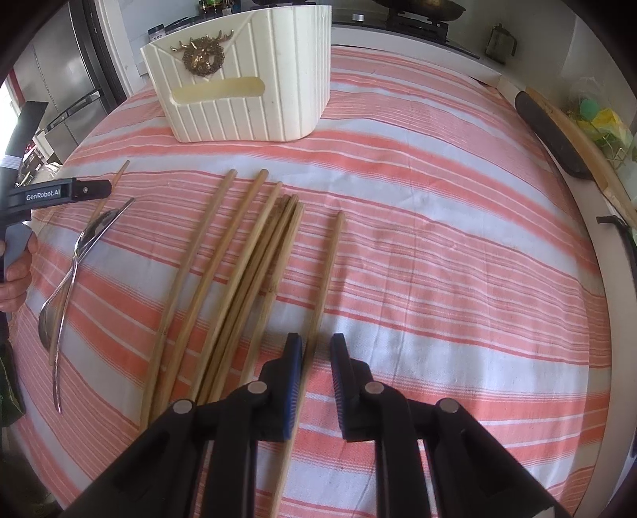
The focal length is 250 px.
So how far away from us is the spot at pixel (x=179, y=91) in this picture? ~148 millimetres
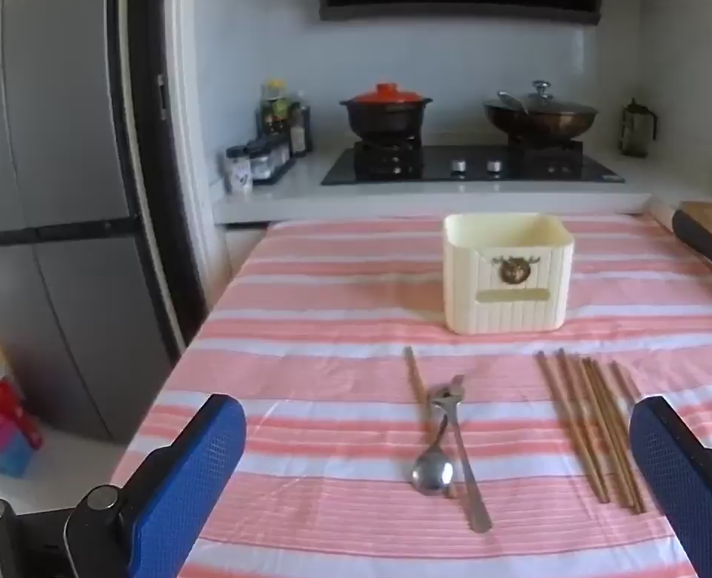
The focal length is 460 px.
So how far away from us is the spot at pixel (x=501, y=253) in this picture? ~532 millimetres
